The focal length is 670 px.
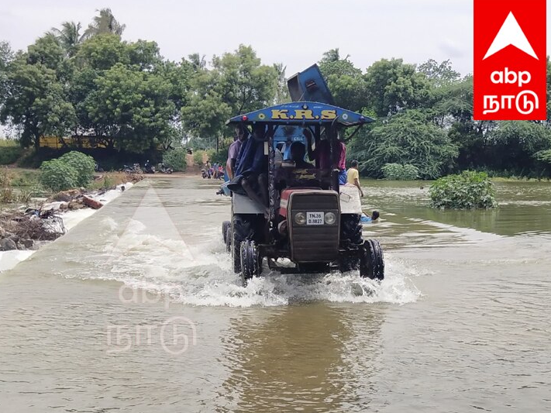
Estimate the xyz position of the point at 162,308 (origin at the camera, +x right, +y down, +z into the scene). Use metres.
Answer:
(-1.31, 1.19, 7.74)

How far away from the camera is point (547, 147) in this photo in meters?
44.6

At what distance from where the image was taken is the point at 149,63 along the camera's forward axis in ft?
182

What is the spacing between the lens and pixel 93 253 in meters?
11.8

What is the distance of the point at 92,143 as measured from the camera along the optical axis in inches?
2169

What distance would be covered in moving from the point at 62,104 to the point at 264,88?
49.6 feet

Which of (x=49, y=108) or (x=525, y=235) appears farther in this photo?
(x=49, y=108)

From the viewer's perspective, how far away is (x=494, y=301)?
7.96 m

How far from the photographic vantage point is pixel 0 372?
5.46m

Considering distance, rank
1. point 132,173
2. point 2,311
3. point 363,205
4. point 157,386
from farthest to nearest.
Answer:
point 132,173
point 363,205
point 2,311
point 157,386

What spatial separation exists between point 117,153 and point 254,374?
5145 centimetres

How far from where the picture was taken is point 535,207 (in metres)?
20.9

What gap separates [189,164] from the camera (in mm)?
56364

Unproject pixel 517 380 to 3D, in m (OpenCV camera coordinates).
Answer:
(1.91, 1.37, 5.27)

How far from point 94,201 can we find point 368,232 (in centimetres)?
1094

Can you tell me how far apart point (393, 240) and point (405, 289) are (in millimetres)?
5114

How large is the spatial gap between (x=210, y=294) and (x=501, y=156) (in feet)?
140

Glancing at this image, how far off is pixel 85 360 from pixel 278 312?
2.43 m

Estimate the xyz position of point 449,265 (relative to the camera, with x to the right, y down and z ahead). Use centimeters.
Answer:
(273, 92, 1048)

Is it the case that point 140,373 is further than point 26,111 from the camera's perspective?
No

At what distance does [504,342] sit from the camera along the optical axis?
20.6 ft

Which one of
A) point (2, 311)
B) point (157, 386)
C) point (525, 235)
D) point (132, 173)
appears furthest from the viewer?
point (132, 173)

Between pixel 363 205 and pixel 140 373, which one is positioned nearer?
pixel 140 373
